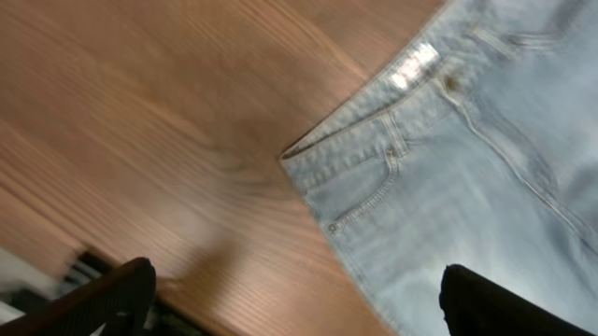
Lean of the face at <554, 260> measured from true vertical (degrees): 90
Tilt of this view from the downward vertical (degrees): 11
